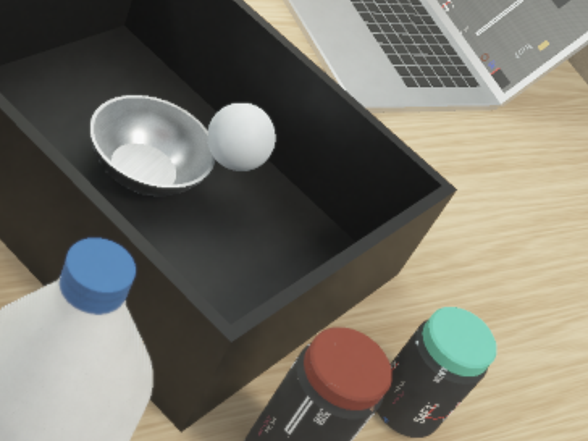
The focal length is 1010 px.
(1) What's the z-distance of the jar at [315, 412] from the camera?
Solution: 26.4 in
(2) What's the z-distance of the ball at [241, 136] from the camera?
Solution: 34.6 in
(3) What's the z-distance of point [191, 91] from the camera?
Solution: 40.6 in
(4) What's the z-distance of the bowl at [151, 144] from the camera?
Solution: 37.3 in
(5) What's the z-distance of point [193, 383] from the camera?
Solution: 28.5 in
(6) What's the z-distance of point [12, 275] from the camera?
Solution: 31.4 in
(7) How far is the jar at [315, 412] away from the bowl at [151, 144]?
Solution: 14.7 in
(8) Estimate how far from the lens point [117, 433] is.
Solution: 18.4 in
